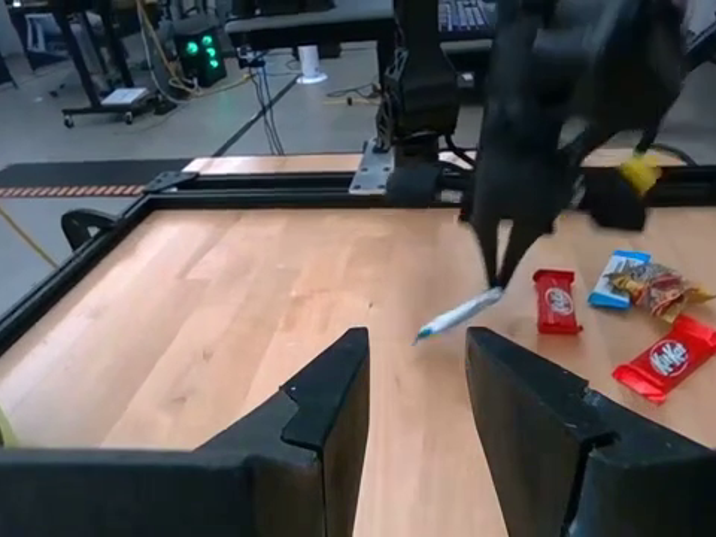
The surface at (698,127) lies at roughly 2.9 m from the camera.
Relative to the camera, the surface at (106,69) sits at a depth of 4.5 m.
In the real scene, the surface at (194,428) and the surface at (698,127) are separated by 3.5 m, point to point.
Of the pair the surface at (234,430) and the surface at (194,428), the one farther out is the surface at (194,428).
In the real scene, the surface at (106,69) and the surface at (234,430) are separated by 5.4 m, point to point.
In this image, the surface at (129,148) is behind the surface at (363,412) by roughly 3.5 m.
